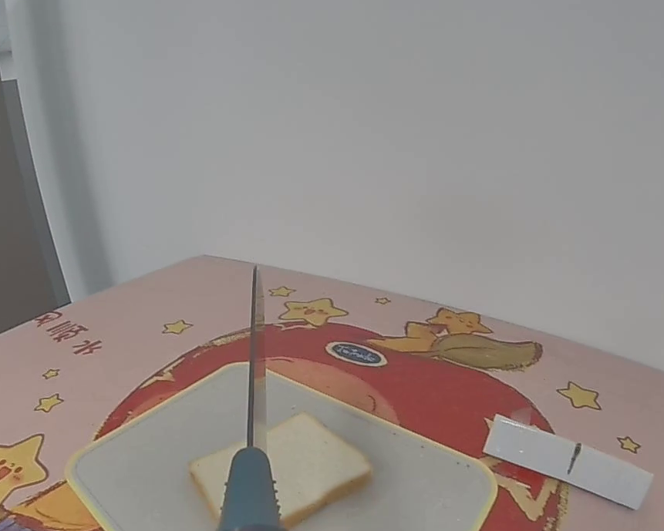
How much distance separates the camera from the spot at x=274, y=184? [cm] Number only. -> 62.4
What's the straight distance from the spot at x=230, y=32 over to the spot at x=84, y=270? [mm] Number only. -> 906
